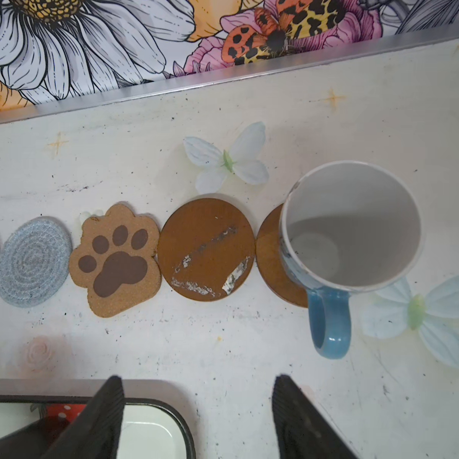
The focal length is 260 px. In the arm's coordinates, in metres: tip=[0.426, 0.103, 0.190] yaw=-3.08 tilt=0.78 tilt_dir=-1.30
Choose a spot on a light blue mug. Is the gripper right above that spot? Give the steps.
Light blue mug: at (367, 203)
Where the gripper would land: (230, 347)
Gap right in the picture ≈ 0.110 m
Gap up in the picture ≈ 0.100 m
Picture right, in the arm's axes = (cos(yaw), sin(yaw)) = (cos(-3.08), sin(-3.08)) = (-0.998, -0.062)
Picture up, in the arm's axes = (-sin(yaw), cos(yaw)) = (0.062, -0.998)
Move = gap right · picture right + gap up · picture up = 0.110 · (-0.998, -0.062) + 0.100 · (0.062, -0.998) = (-0.104, -0.107) m
Goal = tip + move = (0.426, 0.103) + (-0.104, -0.107) = (0.322, -0.004) m
Length of the move = √((-0.104)² + (-0.107)²) = 0.149 m
Lined up (within 0.02 m)? 0.149 ≥ 0.02, so no
